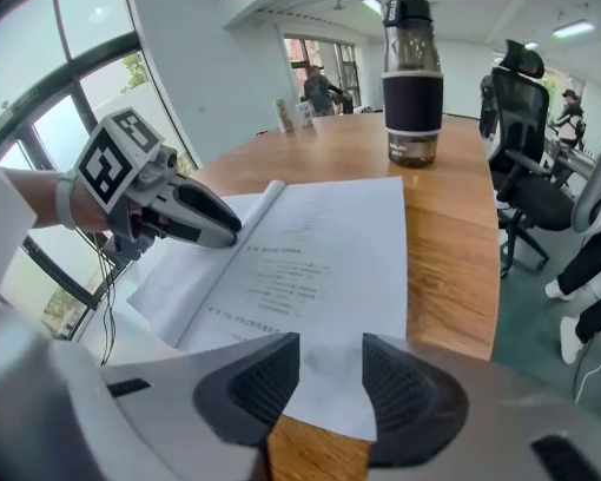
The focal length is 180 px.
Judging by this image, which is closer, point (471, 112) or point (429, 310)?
point (429, 310)

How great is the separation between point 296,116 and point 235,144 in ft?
7.92

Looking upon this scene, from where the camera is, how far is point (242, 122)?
2601mm

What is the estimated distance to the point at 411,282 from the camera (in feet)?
0.41

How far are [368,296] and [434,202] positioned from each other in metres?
0.16

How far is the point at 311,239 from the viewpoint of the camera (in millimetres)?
184

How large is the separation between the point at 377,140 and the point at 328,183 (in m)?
0.24

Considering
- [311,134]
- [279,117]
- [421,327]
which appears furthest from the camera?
[279,117]

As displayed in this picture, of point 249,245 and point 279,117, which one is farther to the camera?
point 279,117

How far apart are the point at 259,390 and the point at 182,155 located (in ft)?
10.82

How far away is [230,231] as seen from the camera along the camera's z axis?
0.709 feet

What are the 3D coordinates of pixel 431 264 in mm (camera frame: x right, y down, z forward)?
(114, 21, 129)

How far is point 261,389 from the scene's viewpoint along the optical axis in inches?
2.71

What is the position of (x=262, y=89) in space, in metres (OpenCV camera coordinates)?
(-0.735, -2.590, 2.571)

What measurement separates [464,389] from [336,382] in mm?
74

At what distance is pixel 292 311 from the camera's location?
133mm

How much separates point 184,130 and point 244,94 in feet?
3.63

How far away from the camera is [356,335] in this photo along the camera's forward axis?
0.10 m

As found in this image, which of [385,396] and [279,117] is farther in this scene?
[279,117]

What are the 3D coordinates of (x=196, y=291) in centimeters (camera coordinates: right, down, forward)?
(-11.9, 5.6, 18.7)

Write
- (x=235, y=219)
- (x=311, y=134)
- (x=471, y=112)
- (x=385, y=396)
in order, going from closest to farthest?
(x=385, y=396)
(x=235, y=219)
(x=311, y=134)
(x=471, y=112)

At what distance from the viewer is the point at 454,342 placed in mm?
82

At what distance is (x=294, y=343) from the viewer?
3.90 inches
